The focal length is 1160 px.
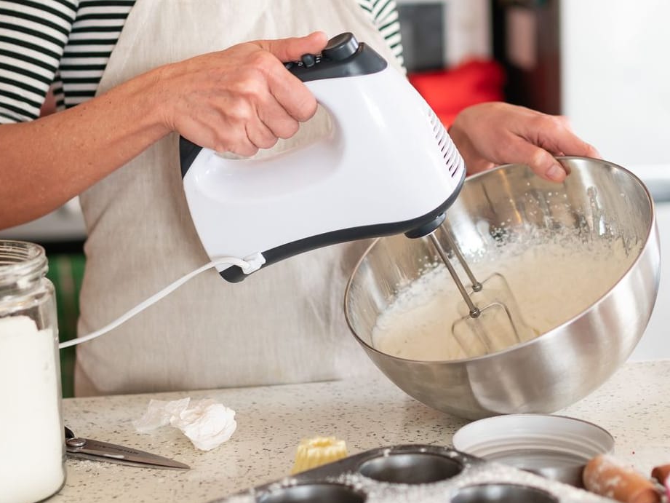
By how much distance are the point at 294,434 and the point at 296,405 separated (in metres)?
0.10

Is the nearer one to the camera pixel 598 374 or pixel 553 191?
pixel 598 374

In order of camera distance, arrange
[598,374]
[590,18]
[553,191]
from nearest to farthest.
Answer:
[598,374] → [553,191] → [590,18]

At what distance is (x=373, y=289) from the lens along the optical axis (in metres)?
1.18

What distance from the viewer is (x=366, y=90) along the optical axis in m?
0.93

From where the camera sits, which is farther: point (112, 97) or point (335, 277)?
point (335, 277)

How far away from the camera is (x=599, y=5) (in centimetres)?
230

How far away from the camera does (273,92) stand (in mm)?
958

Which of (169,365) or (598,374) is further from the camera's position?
(169,365)

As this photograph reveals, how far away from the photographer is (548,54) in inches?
94.7

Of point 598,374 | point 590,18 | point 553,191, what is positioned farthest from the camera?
point 590,18

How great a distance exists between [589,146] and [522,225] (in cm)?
11

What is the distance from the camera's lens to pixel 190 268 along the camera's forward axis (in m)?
1.33

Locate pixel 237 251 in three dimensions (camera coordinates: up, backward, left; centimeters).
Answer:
(0, -105, 9)

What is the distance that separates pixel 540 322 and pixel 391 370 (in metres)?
0.19

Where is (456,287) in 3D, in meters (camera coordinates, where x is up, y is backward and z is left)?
(-0.04, -1.17, -0.12)

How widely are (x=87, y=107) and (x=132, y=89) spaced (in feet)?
0.18

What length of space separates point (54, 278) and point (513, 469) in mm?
1532

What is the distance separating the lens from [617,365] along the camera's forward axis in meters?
1.00

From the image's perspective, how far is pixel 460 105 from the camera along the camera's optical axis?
102 inches

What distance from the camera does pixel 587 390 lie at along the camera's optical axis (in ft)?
3.29

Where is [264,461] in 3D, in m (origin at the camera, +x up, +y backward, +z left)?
(-0.18, -1.00, 0.06)

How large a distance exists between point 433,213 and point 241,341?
435 mm
